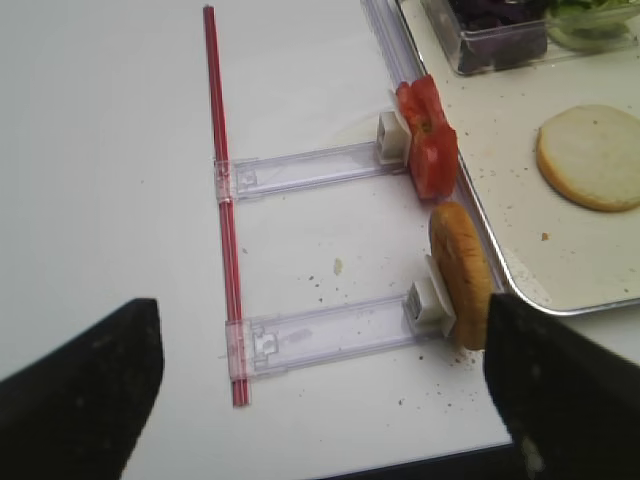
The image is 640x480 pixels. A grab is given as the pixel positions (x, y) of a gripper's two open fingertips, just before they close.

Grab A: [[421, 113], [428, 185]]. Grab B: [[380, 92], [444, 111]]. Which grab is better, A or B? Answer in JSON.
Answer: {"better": "B", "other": "finger_hits_object"}

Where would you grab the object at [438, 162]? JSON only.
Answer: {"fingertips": [[374, 151], [465, 133]]}

